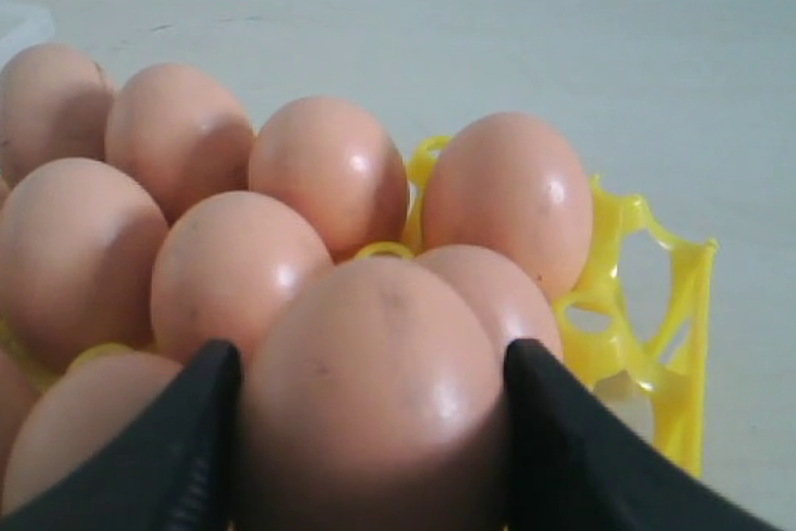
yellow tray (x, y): [647, 303]
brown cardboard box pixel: not visible
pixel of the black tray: can't see any black tray
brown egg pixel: [371, 424]
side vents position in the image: no side vents in view
